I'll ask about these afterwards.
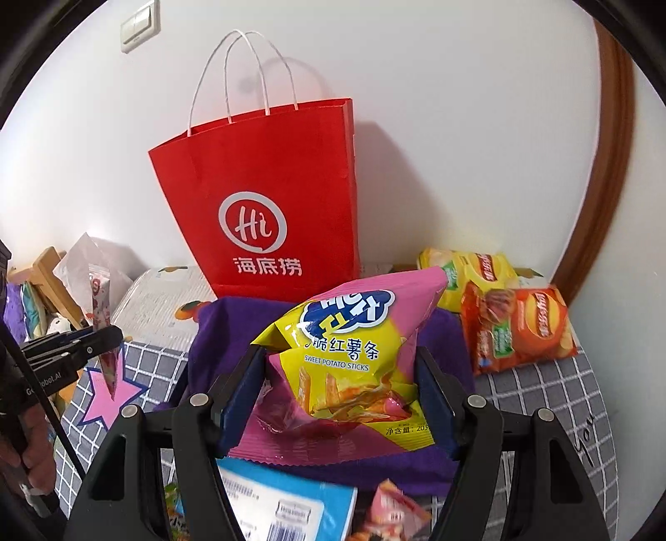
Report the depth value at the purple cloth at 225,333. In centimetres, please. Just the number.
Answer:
33.4
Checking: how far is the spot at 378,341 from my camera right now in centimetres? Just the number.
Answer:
9.2
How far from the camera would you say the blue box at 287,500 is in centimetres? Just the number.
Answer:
14.9
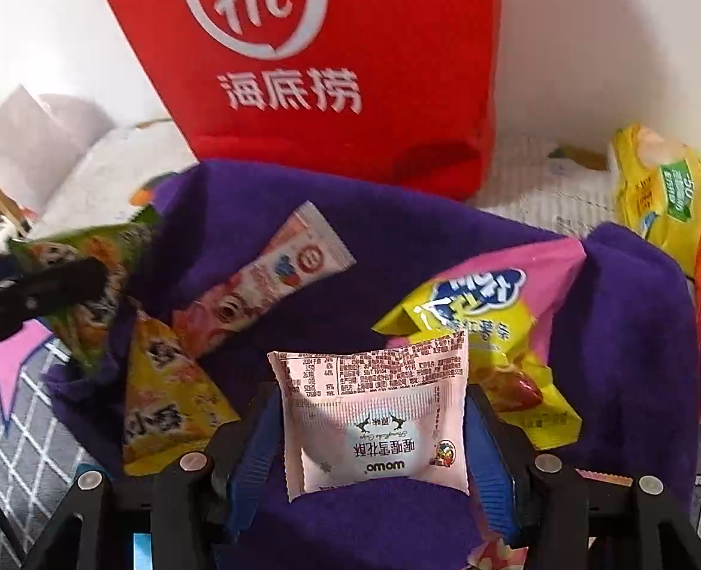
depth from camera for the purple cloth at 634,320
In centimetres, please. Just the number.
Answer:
14.4
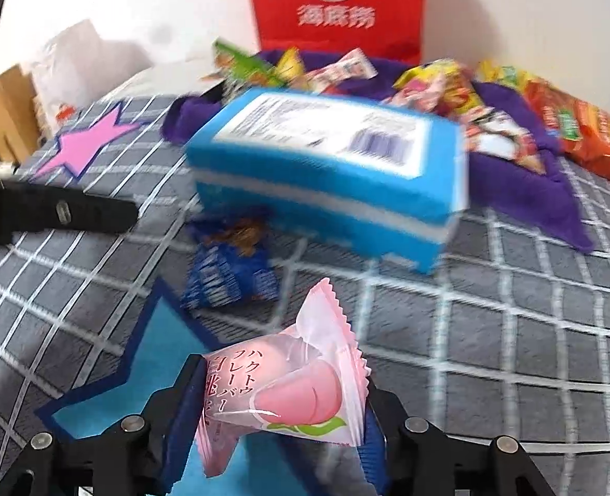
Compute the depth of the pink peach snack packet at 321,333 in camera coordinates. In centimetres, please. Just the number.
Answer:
10.4
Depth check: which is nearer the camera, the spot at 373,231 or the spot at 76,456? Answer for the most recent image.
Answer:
spot at 76,456
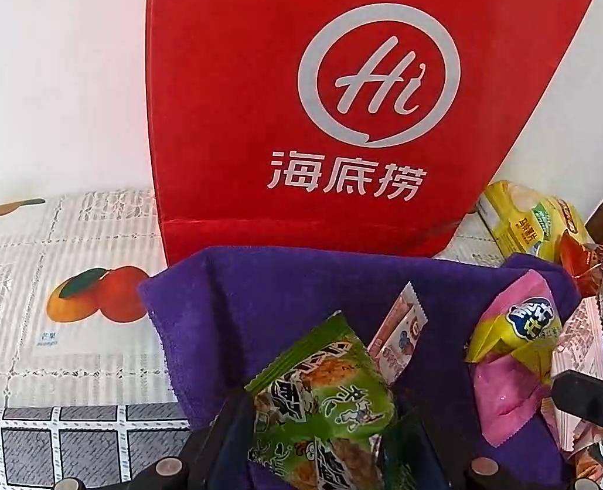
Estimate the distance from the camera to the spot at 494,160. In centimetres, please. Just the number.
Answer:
21.8
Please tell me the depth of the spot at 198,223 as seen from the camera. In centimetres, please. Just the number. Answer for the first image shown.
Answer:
27.6
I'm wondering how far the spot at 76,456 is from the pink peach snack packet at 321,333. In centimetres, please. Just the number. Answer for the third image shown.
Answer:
8.5
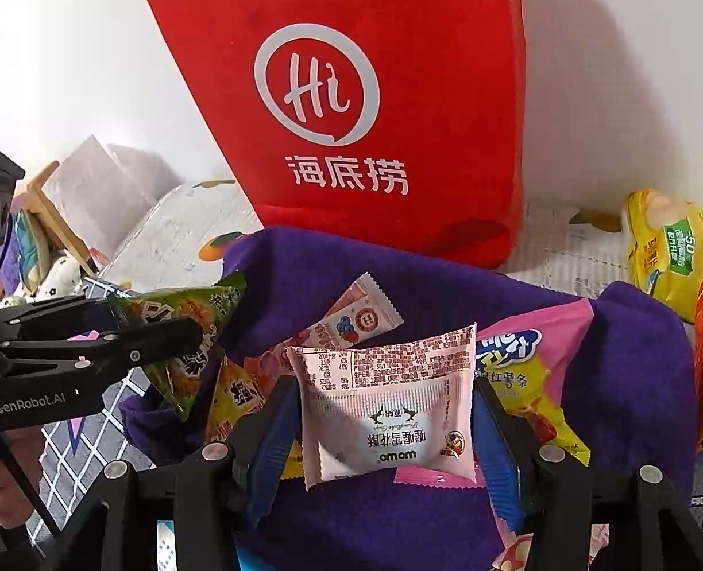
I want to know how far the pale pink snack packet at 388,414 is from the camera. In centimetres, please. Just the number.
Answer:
10.5
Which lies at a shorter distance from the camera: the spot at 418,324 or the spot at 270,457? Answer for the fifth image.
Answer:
spot at 270,457
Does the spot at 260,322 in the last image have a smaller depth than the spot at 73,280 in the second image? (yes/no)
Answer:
No
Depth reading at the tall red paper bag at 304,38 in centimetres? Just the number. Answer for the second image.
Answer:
15.1
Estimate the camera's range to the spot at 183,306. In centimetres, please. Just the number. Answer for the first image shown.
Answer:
40.1
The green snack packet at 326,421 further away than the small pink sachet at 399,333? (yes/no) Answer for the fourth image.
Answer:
No
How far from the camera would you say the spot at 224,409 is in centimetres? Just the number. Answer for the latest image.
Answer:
17.9
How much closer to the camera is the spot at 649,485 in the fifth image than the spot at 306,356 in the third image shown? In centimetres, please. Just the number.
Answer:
5.6
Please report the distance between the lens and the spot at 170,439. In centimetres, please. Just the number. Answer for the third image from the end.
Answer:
6.4
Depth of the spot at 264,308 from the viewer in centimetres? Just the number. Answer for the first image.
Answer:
34.3
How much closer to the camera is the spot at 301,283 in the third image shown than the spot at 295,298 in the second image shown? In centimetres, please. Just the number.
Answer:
3.5
